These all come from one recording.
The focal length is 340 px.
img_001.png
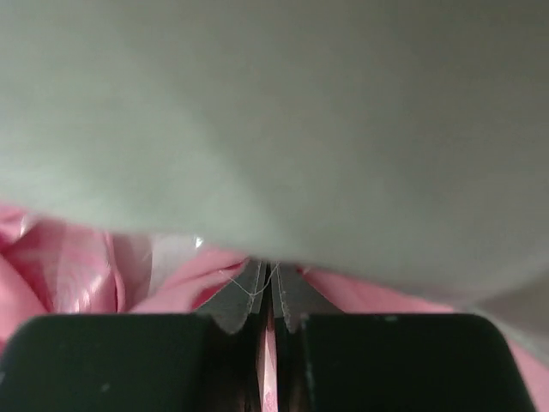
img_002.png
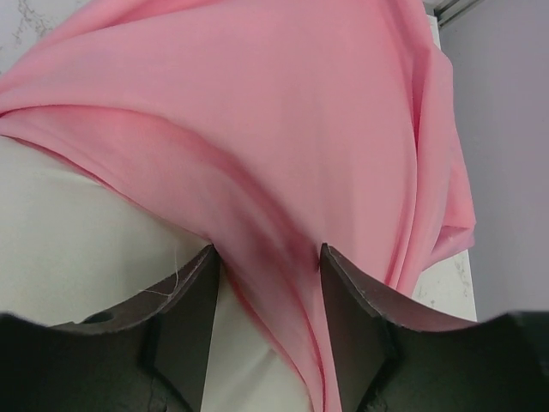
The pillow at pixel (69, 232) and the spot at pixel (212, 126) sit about 7.7 cm from each other.
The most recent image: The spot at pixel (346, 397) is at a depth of 9.6 cm.
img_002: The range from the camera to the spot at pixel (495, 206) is 52.1 cm.
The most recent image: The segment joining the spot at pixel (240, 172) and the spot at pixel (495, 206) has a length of 51.1 cm.
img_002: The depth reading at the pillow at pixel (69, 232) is 14.1 cm.
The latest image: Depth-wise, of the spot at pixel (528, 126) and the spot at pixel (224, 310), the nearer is the spot at pixel (224, 310).
